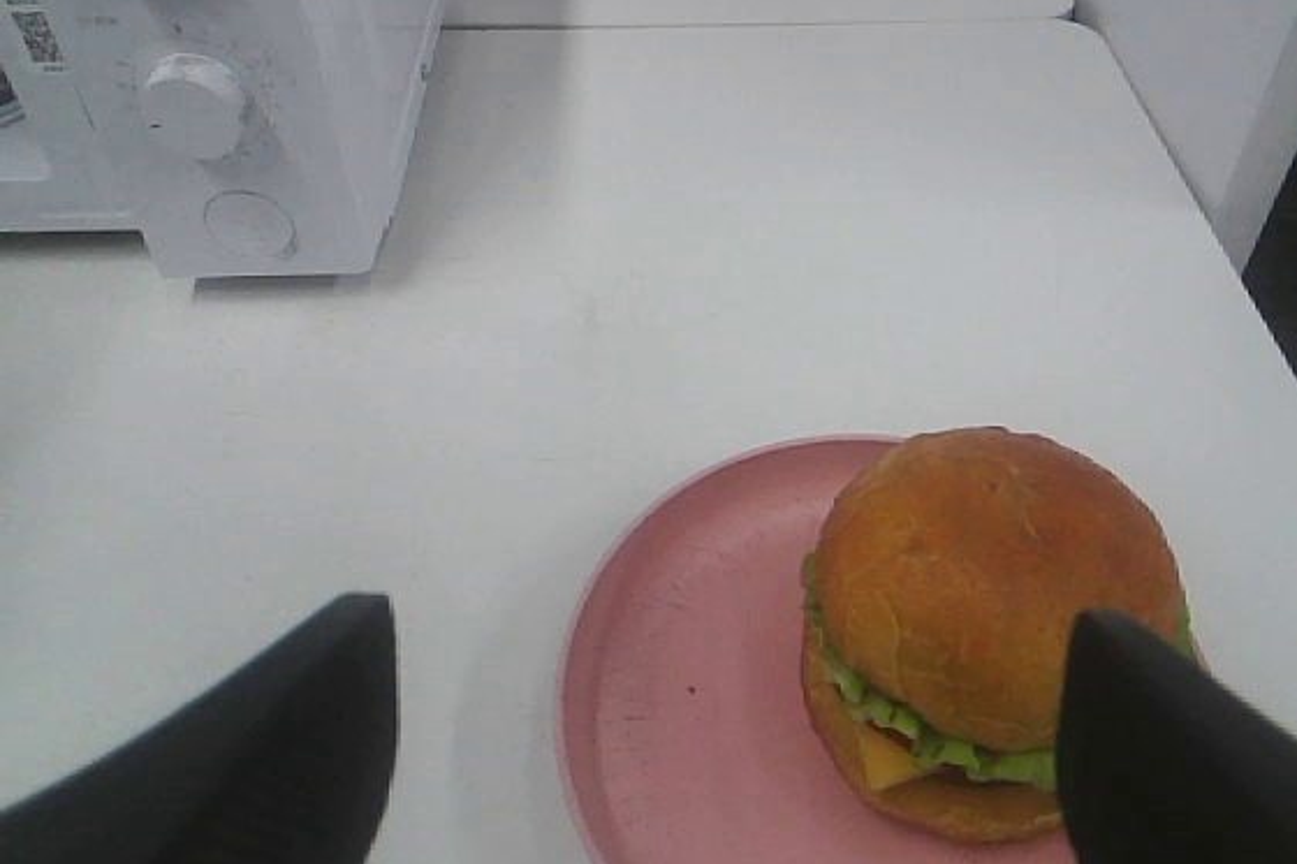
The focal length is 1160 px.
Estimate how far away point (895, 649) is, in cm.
31.0
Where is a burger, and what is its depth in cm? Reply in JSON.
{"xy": [994, 621], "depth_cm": 30.0}
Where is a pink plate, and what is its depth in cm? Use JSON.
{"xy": [695, 751], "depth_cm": 36.8}
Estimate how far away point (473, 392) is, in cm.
48.5
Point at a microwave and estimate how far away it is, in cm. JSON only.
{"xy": [276, 77], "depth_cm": 44.0}
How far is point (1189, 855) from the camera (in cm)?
9.5
